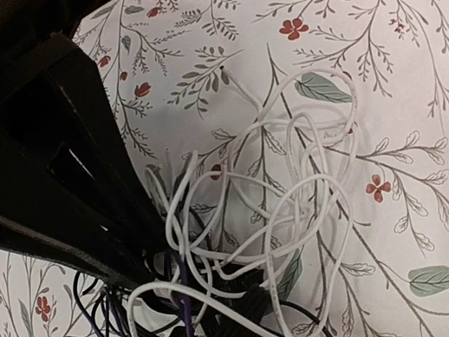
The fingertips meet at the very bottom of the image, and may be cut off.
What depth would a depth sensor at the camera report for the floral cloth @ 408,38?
Roughly 13.6 centimeters
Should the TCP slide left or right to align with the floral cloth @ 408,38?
Right
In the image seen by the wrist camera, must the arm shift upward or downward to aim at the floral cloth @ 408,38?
Up
